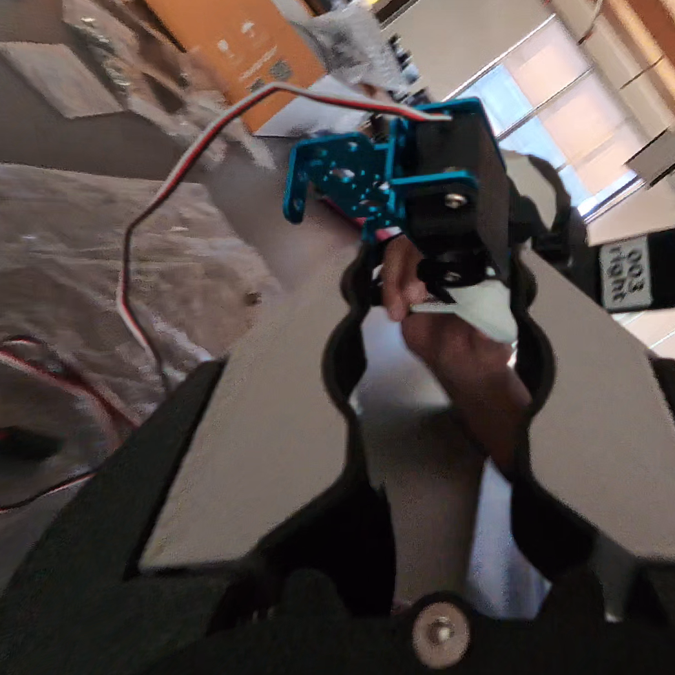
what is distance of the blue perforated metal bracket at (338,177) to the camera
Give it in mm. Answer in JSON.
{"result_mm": 154}
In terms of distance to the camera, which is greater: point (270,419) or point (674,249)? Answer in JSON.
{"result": "point (674,249)"}
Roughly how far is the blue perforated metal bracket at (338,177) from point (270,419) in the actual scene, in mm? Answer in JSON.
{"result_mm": 92}
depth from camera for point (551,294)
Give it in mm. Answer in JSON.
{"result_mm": 103}
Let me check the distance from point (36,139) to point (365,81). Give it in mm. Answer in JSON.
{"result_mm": 543}
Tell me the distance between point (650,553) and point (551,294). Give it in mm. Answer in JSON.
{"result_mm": 57}
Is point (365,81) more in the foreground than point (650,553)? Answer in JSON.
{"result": false}
